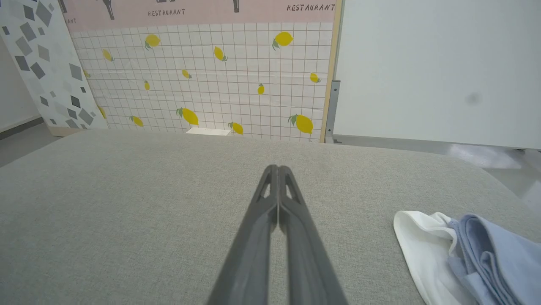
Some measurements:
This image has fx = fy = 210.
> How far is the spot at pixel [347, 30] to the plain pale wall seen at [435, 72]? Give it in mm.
432 mm
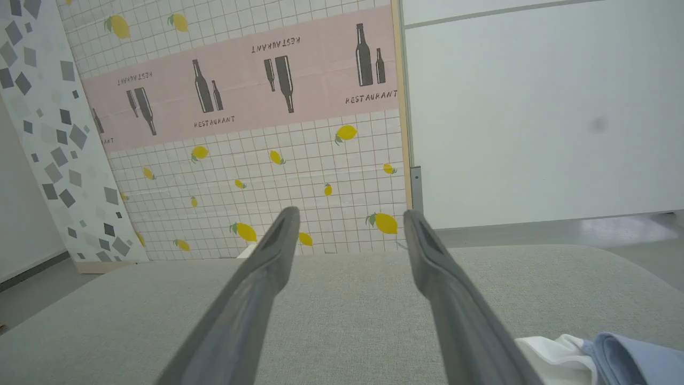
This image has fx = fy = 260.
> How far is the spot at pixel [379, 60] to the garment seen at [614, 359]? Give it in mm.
862 mm
